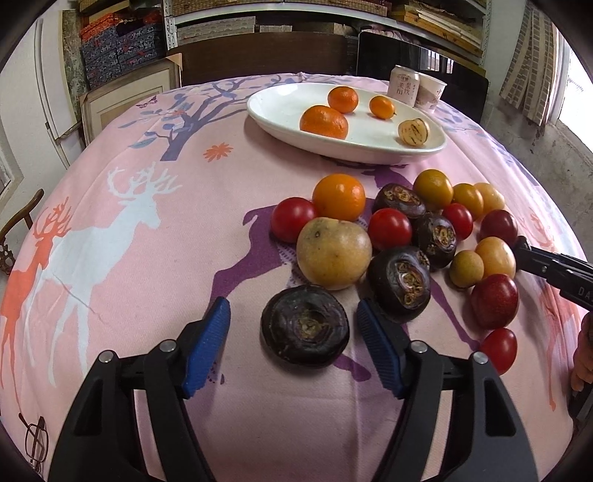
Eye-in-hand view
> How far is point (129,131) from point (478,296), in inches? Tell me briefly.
Taking depth into account, point (129,131) and point (478,296) are 19.1in apart.
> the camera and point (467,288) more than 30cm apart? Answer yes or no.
No.
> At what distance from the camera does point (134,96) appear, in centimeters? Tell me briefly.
The distance from the camera to point (134,96) is 75.2cm.
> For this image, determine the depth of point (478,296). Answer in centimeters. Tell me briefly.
From where the picture was taken, point (478,296) is about 10.6cm away.
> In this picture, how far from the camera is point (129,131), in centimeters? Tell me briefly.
The distance between the lens and point (129,131) is 27.8cm.
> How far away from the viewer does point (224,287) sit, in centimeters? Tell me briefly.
Along the camera's viewing axis, point (224,287) is 13.0cm out.
